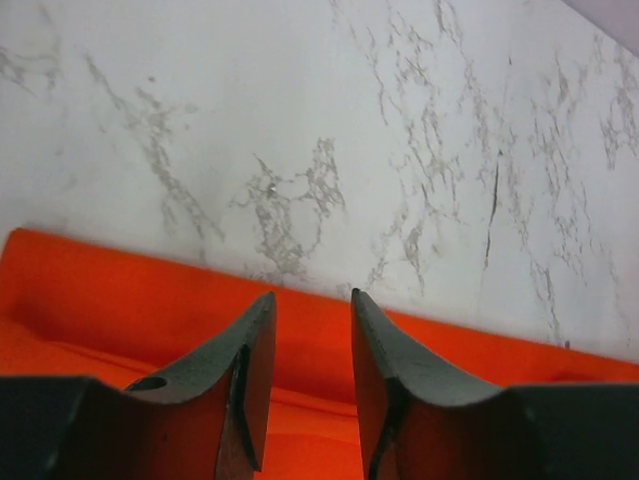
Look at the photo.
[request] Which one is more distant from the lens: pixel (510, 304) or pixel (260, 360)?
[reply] pixel (510, 304)
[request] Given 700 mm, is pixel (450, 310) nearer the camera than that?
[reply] yes
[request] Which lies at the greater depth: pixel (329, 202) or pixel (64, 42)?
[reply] pixel (329, 202)
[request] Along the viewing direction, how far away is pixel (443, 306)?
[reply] 311 mm
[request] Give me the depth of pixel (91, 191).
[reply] 216 mm
